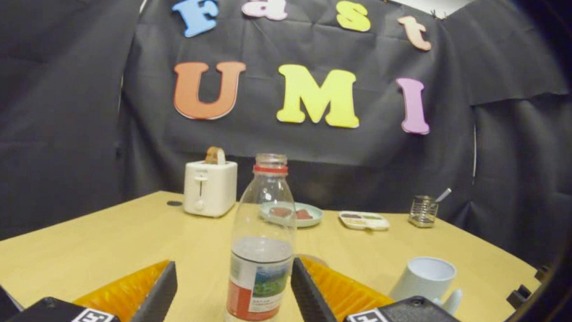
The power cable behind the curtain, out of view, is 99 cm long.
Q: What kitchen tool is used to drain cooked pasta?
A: A colander.
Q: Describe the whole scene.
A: A clear bottle with a red and white label stands on a light wooden table between two orange gripper fingers. Behind it are a white toaster, a plate, a small white dish and a glass jar, with a pale mug lying on its side to the right. Colourful letters hang on a black cloth backdrop.
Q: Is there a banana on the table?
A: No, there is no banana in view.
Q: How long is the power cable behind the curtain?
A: 99 cm
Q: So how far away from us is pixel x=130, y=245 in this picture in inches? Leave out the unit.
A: 13.7
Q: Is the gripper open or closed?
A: It looks open.
